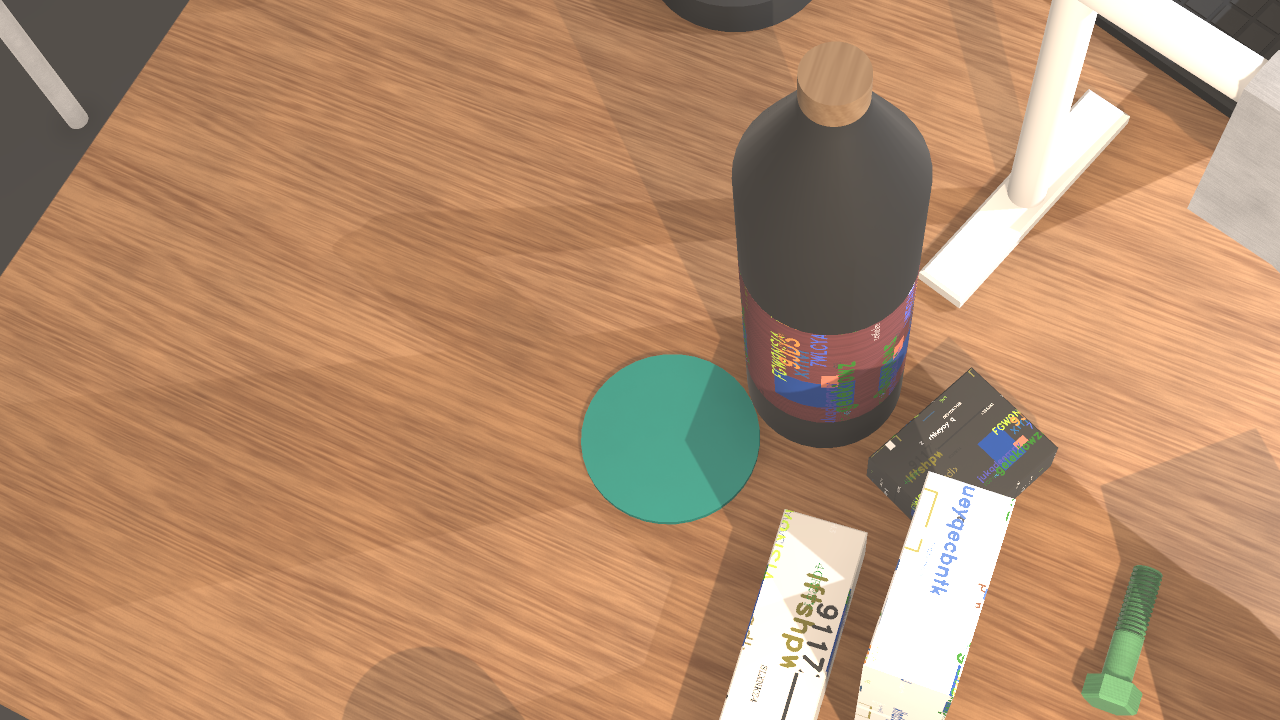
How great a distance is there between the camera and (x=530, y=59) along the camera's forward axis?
40.74 inches

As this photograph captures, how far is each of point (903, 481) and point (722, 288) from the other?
167mm

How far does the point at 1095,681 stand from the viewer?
831 mm

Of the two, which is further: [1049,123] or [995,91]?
[995,91]

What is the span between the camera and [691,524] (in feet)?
2.965

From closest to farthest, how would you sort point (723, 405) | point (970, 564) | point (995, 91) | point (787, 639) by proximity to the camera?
point (970, 564) < point (787, 639) < point (723, 405) < point (995, 91)

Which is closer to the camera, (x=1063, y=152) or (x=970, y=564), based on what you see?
(x=970, y=564)

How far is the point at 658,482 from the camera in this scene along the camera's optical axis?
91.1 cm

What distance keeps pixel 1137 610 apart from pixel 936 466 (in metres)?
0.126

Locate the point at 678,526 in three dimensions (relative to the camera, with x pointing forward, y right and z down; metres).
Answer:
(0.904, 0.021, 0.092)

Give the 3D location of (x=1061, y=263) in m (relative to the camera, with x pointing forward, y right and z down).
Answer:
(0.946, 0.244, -0.056)

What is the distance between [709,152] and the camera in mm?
996

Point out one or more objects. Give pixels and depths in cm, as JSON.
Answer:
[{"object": "bottle", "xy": [829, 250], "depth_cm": 69.8}, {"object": "coaster", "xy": [670, 439], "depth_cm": 92.0}]

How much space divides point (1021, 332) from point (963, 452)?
98 millimetres

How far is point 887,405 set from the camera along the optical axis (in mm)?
895

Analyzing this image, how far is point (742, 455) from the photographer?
913 mm

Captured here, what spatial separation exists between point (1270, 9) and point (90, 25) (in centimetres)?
169.7

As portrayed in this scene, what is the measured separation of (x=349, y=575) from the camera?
910 mm
